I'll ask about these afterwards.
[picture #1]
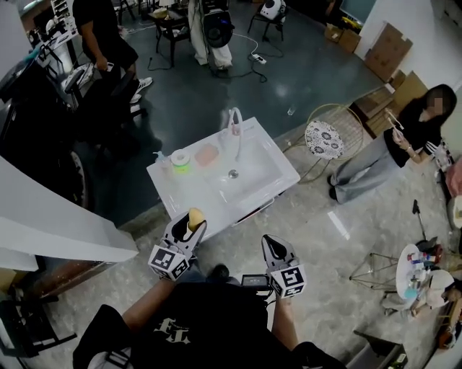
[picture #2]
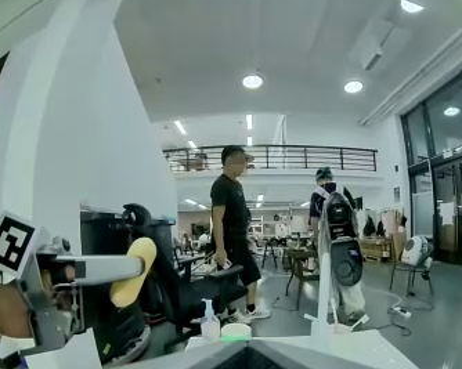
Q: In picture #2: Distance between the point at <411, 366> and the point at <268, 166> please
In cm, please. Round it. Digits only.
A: 679
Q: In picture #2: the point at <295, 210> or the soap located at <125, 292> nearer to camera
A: soap located at <125, 292>
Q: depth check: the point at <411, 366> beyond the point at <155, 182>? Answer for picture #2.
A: no
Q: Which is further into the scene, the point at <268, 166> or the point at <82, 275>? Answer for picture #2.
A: point at <268, 166>
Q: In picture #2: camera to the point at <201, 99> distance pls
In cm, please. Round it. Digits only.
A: 690
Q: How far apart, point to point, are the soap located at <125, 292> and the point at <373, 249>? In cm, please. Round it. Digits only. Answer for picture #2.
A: 603
